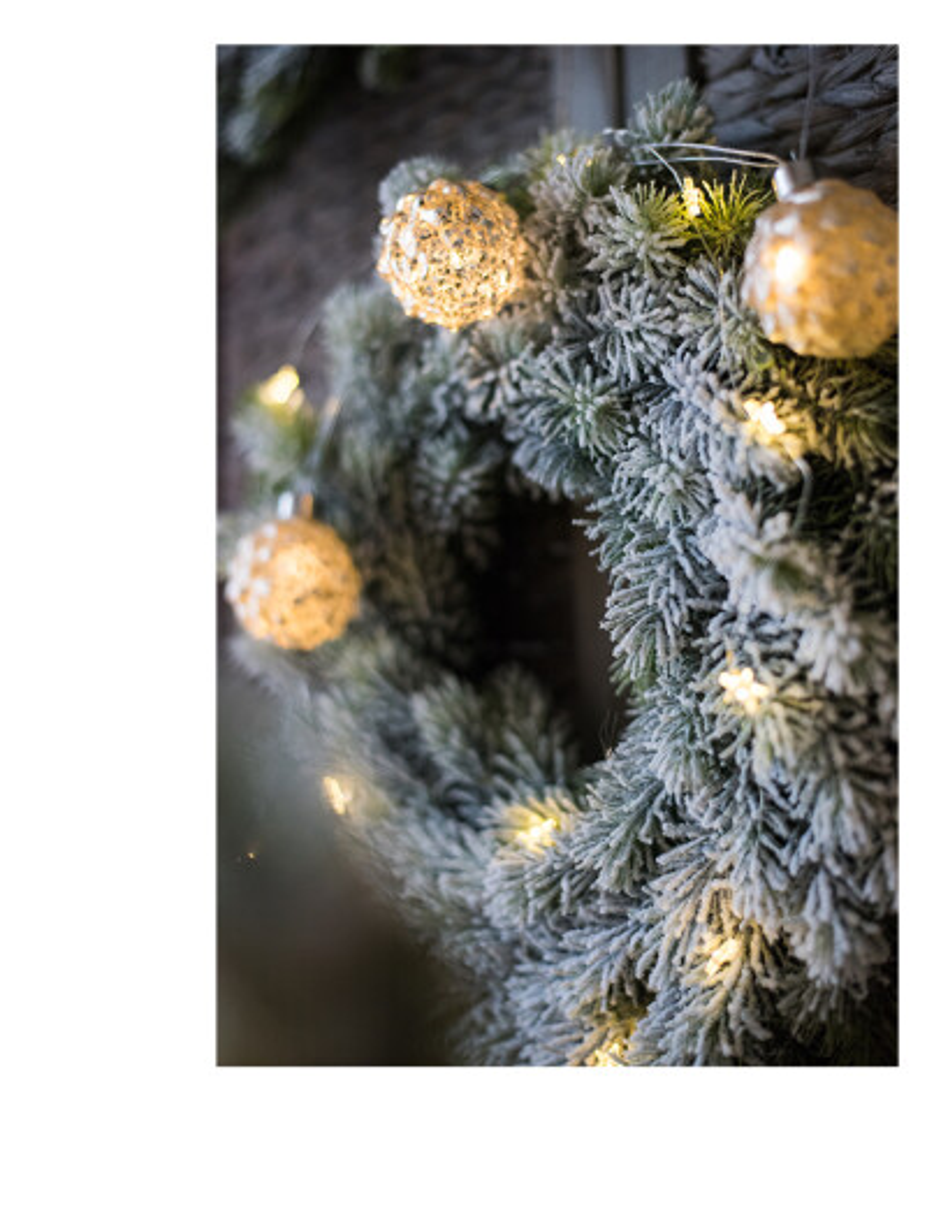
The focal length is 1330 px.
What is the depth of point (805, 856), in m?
0.506
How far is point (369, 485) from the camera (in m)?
0.737
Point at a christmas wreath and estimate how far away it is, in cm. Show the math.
Position in the image: (696, 627)
Edge pixels: (529, 154), (682, 1058)
Span in pixels = sqrt((682 - 529)^2 + (1058 - 154)^2) = 917 px
True span: about 38.8 cm
Depth = focal length * true span / span in pixels = 1330 * 38.8 / 917 = 56.3 cm
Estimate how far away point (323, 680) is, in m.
0.734
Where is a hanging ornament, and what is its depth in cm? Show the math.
Position in the image: (823, 267)
Edge pixels: (805, 161), (840, 355)
Span in pixels = sqrt((840 - 805)^2 + (355 - 161)^2) = 197 px
True span: about 7.2 cm
Depth = focal length * true span / span in pixels = 1330 * 7.2 / 197 = 48.6 cm
